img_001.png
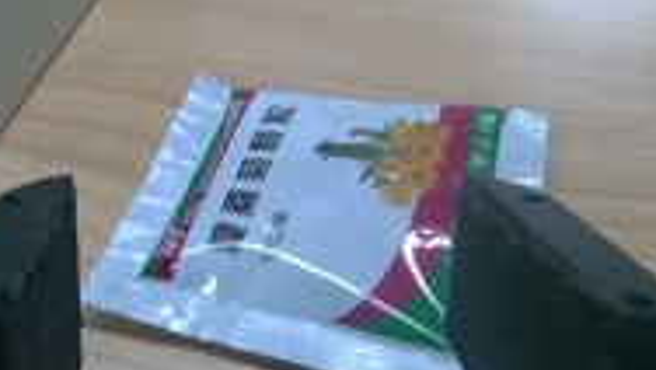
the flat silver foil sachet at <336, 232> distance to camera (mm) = 157
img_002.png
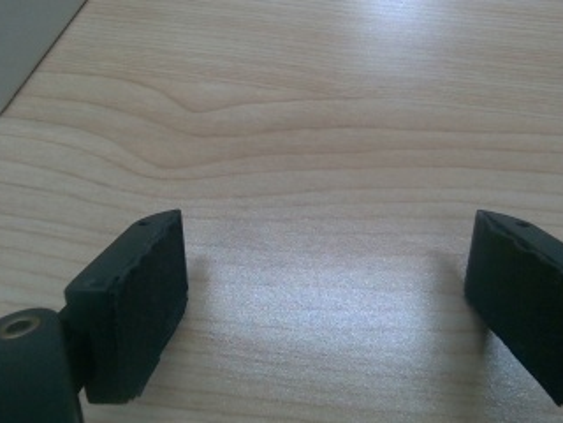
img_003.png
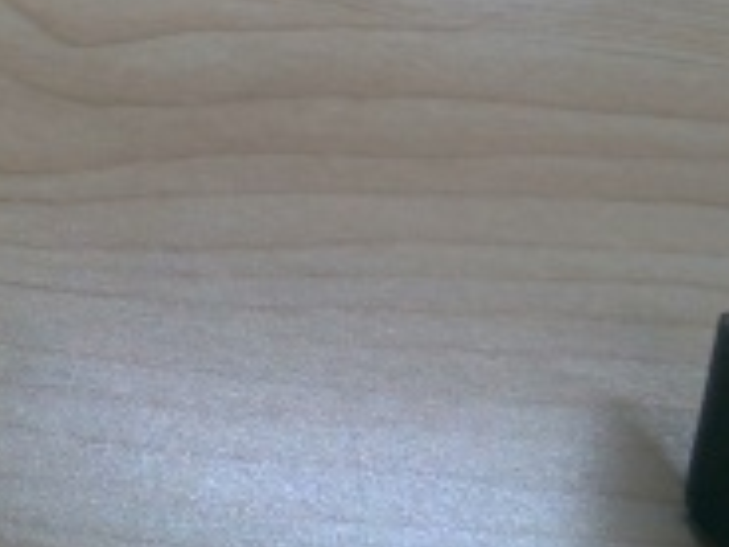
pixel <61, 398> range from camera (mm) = 102
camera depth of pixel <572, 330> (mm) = 118
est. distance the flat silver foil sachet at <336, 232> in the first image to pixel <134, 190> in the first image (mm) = 52
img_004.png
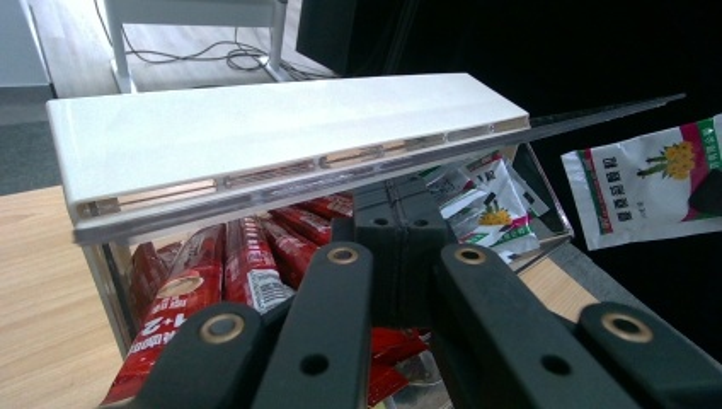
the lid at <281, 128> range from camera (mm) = 175
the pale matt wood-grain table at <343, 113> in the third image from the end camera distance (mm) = 136
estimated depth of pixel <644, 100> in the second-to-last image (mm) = 138
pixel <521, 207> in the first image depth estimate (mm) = 94
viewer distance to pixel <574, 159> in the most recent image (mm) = 241
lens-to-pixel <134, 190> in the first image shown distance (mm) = 177
